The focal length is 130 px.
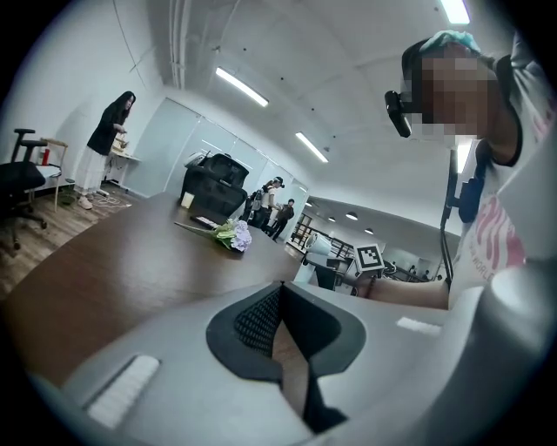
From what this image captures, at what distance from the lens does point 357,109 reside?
2145 mm

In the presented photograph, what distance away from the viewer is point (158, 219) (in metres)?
0.36

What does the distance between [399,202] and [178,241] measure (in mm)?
4161

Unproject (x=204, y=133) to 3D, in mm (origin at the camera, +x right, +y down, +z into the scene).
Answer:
(-1884, -2130, 2646)

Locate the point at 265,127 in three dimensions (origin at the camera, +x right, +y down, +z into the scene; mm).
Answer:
(-453, -2755, 3451)

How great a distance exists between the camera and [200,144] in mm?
2671

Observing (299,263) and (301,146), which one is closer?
(299,263)

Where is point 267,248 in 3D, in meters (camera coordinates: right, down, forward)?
(-0.074, 0.162, 0.713)

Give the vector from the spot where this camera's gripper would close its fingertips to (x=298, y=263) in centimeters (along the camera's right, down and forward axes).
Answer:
(9.2, 19.3, 59.9)

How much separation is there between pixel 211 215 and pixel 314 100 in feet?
11.48

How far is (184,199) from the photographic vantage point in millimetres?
631

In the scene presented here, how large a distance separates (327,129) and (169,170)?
4318 mm

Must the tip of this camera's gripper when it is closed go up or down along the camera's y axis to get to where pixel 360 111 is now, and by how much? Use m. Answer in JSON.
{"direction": "up", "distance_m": 2.458}

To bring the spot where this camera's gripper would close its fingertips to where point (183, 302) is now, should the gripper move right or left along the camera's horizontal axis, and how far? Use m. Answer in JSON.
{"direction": "left", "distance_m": 0.167}

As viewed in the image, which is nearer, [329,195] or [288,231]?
[329,195]

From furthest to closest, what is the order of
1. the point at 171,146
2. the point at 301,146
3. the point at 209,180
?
the point at 301,146 > the point at 171,146 > the point at 209,180

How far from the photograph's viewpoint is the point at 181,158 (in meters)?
2.52

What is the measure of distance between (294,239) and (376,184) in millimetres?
3470

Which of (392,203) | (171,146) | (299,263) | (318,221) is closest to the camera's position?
(299,263)

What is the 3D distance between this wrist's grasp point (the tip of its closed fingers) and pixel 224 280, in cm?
23.8

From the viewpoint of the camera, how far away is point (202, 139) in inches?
104.72

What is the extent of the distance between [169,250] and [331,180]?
196.92 inches

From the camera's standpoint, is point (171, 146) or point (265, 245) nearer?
point (265, 245)

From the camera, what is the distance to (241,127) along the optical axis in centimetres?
309.0

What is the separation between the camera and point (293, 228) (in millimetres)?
5066

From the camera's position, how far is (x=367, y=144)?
296.2cm

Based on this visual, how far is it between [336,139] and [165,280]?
4.54 m
